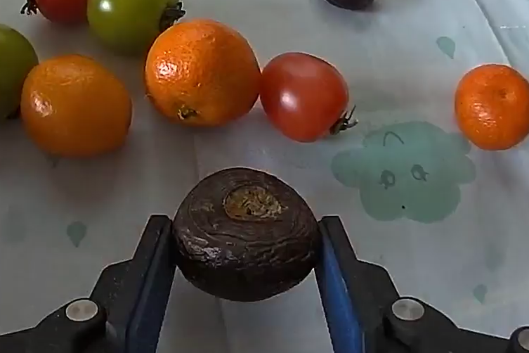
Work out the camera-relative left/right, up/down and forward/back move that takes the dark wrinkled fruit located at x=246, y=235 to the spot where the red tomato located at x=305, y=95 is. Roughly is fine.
right: 0.02 m, up: 0.04 m, forward: 0.04 m
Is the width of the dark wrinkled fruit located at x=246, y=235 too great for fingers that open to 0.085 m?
nope
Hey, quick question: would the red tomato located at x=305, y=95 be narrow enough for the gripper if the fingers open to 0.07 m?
yep
